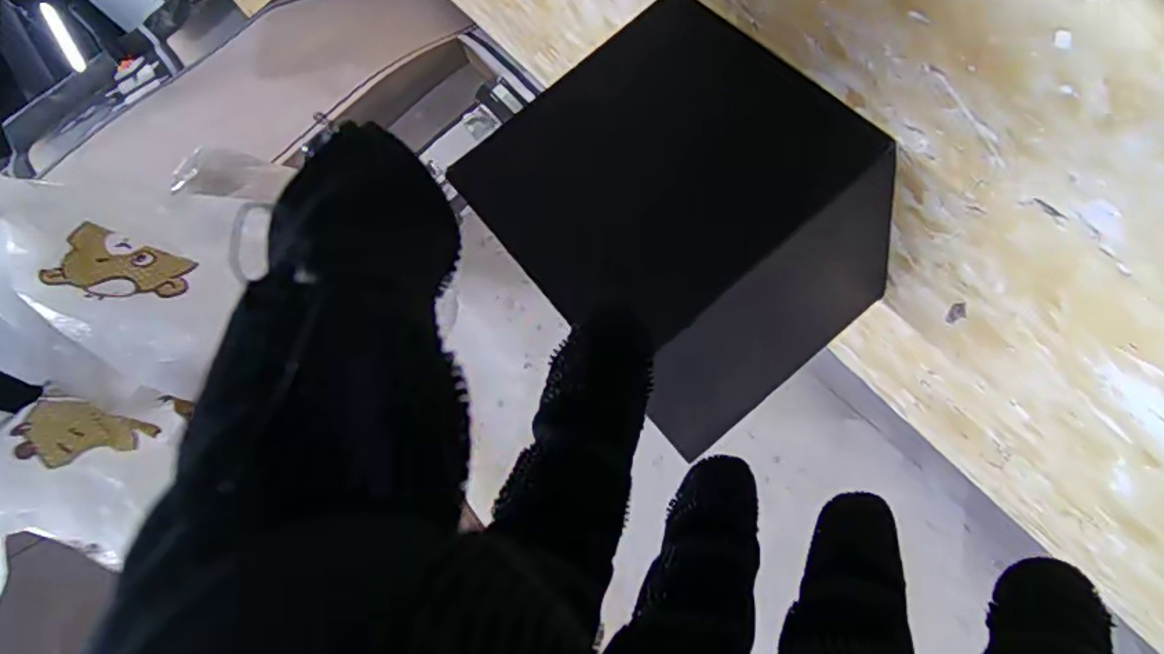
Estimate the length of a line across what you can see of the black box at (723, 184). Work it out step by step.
True size: about 14.6 cm
Endpoints: (567, 318), (829, 94)
Size in pixels = sqrt((829 - 567)^2 + (318 - 94)^2) = 345 px
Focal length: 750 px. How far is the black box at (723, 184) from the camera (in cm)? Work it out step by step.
Distance = focal length * true size / size in pixels = 750 * 14.6 / 345 = 31.7 cm
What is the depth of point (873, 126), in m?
0.309
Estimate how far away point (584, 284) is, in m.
0.312
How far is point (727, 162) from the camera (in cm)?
32.0
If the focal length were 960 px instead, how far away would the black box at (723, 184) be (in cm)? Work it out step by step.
Distance = focal length * true size / size in pixels = 960 * 14.6 / 345 = 40.6 cm
